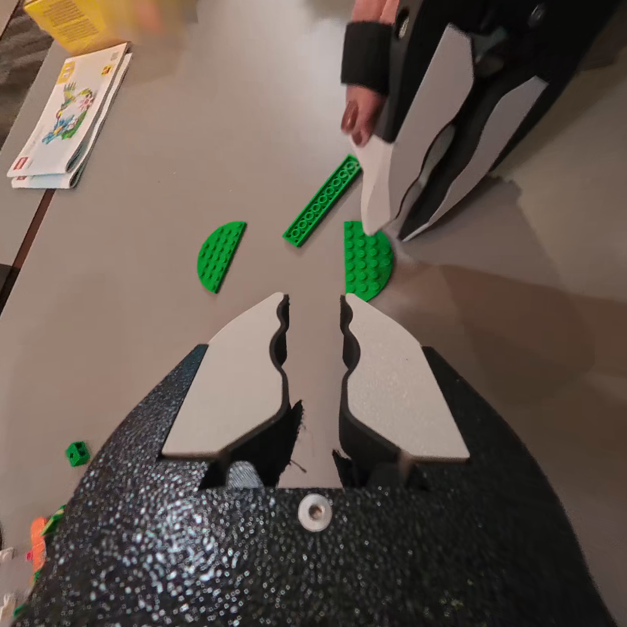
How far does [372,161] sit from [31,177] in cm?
44.6

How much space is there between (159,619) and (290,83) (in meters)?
0.336

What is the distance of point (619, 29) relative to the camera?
0.585ft

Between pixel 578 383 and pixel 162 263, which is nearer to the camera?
pixel 578 383

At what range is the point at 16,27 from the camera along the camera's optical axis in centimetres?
256.3

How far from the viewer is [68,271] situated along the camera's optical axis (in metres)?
0.294

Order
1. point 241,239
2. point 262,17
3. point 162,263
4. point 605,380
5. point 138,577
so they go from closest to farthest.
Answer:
point 138,577 → point 605,380 → point 241,239 → point 162,263 → point 262,17

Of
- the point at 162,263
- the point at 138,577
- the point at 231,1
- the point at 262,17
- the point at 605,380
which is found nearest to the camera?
the point at 138,577

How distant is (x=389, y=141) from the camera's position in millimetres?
127

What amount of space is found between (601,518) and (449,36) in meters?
0.211

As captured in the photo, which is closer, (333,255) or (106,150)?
(333,255)

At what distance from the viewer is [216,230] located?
0.240 metres

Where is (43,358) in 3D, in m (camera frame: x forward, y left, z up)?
(0.272, 0.263, -0.044)

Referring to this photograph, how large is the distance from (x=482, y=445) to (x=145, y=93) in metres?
0.459

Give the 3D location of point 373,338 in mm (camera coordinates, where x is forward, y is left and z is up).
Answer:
(98, -21, -9)

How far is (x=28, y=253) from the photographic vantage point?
0.326 meters

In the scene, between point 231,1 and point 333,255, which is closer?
point 333,255

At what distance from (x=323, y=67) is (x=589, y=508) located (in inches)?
13.79

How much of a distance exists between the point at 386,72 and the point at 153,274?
0.230 meters

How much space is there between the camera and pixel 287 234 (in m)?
0.215

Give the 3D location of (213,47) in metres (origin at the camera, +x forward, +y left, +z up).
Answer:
(0.311, 0.110, 0.292)

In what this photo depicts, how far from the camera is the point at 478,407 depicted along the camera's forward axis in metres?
0.073

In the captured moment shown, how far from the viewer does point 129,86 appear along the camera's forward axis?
1.137ft
